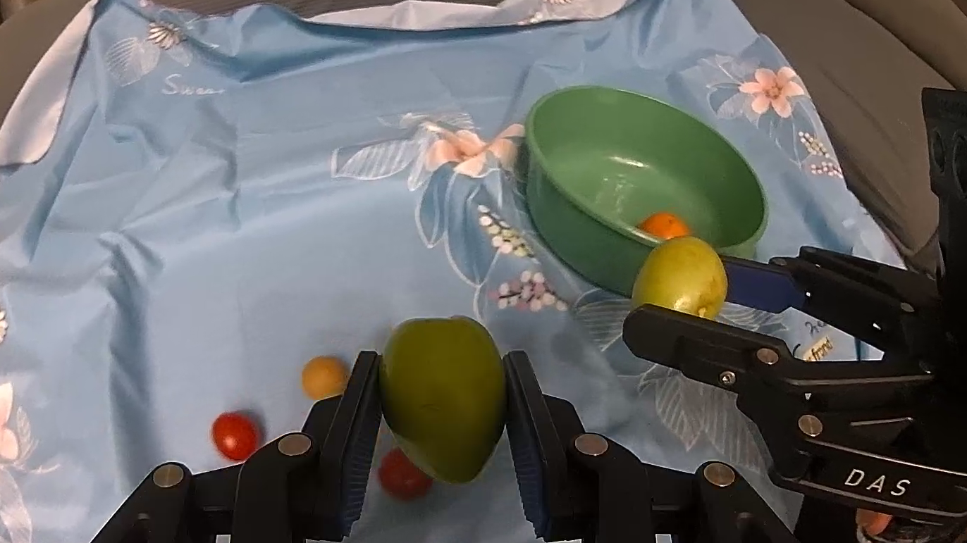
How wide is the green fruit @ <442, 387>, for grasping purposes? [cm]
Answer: About 3.0 centimeters
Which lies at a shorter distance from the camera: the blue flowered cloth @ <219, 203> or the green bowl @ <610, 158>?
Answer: The blue flowered cloth
